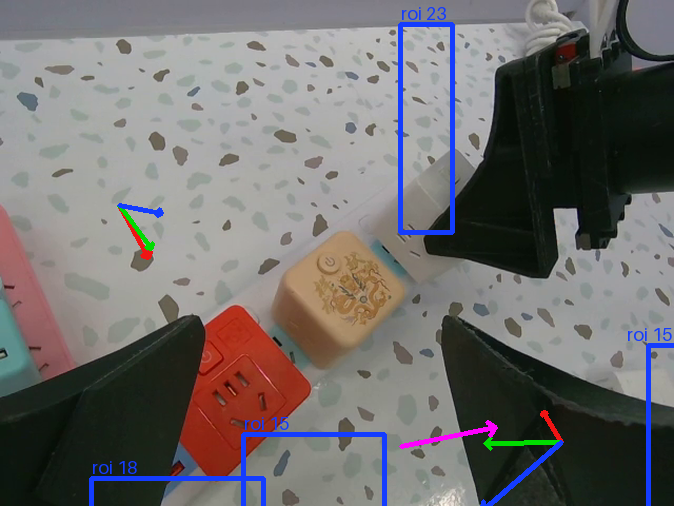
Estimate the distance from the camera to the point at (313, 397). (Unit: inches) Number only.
11.2

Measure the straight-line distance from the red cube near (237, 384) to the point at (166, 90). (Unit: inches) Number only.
11.9

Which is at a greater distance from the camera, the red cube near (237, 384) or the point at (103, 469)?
red cube near (237, 384)

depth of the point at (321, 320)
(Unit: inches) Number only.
8.6

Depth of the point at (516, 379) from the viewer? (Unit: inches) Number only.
3.4

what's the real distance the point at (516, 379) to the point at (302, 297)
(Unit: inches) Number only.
5.7

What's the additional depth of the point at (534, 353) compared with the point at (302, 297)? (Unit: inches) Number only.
5.2

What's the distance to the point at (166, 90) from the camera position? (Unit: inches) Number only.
14.8

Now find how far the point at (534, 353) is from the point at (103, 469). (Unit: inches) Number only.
13.6

